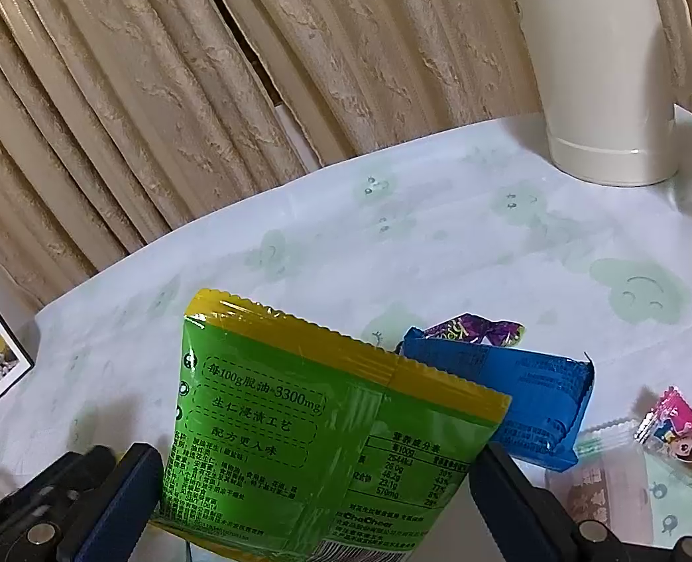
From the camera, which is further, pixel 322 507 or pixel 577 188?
pixel 577 188

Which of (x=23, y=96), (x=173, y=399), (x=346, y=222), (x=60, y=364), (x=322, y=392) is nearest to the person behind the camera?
(x=322, y=392)

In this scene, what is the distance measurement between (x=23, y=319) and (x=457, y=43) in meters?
1.479

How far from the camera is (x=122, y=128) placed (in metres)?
0.733

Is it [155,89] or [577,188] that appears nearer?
[577,188]

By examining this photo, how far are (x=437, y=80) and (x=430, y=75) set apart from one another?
0.021 meters

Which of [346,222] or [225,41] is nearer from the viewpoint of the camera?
[346,222]

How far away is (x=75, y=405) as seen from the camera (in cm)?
31.7

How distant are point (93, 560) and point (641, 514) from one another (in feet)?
0.545

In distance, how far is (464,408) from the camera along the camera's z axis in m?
0.093

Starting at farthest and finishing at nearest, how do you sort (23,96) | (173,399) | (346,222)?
(23,96) → (346,222) → (173,399)

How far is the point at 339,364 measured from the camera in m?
0.089

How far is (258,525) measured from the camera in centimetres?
9.2

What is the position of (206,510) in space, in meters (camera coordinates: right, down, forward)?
(-0.037, 0.060, 0.091)

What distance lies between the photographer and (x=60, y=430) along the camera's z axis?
0.968ft

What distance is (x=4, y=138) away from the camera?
71.0cm

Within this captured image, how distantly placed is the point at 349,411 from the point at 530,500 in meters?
0.048

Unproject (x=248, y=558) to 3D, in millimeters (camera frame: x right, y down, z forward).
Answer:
(-27, 79, 95)

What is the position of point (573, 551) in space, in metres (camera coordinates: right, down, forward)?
(0.046, 0.050, 0.057)

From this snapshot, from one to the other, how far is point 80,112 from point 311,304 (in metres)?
0.792

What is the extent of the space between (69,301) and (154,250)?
0.619 feet

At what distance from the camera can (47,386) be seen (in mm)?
376

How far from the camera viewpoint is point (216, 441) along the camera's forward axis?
0.089 meters
